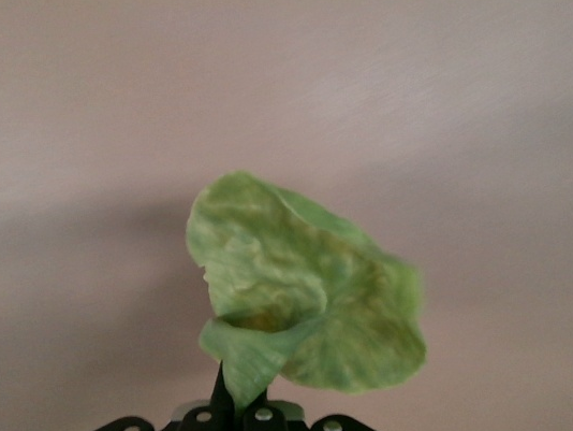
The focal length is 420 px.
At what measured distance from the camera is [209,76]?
23.9 cm

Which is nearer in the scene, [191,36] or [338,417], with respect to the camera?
[338,417]

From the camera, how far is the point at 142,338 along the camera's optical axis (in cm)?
25.7

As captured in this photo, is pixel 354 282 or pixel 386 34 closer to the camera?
pixel 354 282

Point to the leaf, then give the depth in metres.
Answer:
(300, 298), 0.154 metres

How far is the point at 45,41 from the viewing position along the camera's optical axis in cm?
23.3

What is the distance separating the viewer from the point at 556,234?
10.17 inches

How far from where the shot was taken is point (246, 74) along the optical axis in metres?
0.240

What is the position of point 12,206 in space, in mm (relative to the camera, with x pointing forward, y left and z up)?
(244, 166, 5)

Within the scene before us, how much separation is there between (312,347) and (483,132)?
6.77 inches

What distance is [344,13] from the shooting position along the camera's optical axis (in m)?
0.238

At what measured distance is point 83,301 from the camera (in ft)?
0.829

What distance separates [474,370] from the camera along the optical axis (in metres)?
0.268

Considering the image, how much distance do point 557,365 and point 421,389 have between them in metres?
0.089

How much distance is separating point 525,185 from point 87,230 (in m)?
0.266

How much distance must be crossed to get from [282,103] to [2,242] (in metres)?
0.190

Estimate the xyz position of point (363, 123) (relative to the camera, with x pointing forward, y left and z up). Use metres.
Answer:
(0.246, -0.044, 0.054)

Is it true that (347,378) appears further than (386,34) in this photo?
No
